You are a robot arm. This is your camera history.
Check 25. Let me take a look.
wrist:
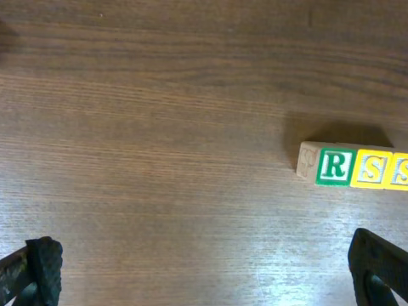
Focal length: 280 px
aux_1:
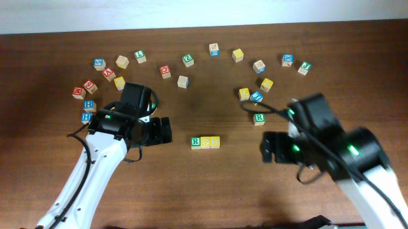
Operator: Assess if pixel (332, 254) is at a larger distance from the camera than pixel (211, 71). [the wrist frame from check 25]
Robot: Yes
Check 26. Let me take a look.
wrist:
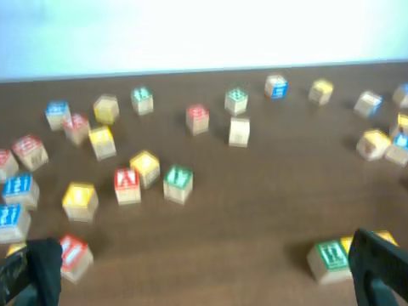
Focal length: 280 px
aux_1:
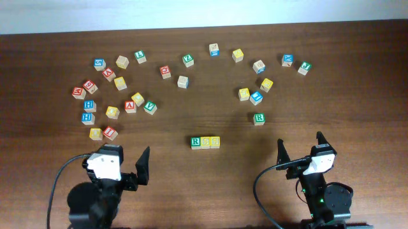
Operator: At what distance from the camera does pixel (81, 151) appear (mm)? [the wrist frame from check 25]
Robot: 212 mm from the camera.
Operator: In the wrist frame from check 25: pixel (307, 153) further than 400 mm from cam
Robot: No
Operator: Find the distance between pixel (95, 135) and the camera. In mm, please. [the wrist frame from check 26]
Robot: Approximately 409 mm.
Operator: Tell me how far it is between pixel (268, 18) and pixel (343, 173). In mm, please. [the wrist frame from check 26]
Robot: It comes to 363 mm.
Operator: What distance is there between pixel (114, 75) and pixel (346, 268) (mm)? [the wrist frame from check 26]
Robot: That's roughly 612 mm.
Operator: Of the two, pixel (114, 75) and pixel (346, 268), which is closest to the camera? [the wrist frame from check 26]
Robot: Pixel (346, 268) is closest.
